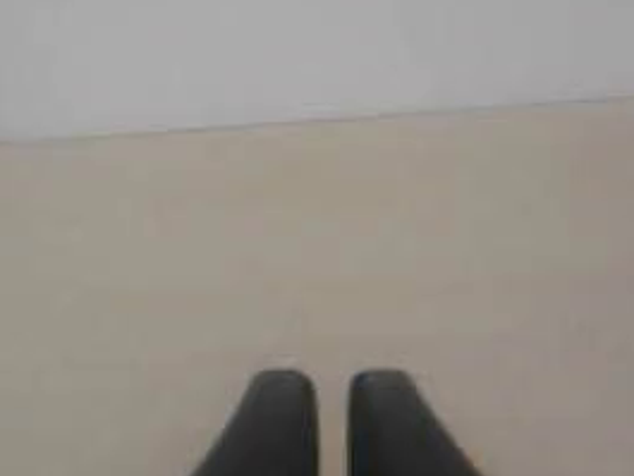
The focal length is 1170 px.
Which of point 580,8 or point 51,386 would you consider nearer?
point 51,386

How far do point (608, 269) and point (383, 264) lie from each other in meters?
0.099

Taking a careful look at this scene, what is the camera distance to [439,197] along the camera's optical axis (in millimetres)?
580

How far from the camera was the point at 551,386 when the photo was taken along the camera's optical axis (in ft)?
1.452

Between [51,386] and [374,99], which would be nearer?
[51,386]

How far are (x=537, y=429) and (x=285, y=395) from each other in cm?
32.8

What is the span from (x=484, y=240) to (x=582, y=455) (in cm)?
15.2

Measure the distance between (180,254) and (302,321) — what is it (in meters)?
0.087

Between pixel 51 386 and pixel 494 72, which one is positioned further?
pixel 494 72

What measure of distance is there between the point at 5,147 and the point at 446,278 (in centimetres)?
30.1

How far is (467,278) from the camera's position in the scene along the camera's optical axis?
512mm

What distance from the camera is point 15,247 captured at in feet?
1.905

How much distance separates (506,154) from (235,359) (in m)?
0.211

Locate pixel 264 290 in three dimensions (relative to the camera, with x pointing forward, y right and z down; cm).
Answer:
(52.2, -2.3, 2.3)

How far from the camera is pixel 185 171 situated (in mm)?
636

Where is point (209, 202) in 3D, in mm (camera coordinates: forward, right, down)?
(603, -55, -18)

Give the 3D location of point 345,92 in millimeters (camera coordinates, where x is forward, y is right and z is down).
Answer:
(653, 16, -82)

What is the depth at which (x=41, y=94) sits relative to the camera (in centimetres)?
65.8

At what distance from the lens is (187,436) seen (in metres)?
0.438

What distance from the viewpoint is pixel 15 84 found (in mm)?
654

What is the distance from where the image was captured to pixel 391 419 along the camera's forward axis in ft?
0.340
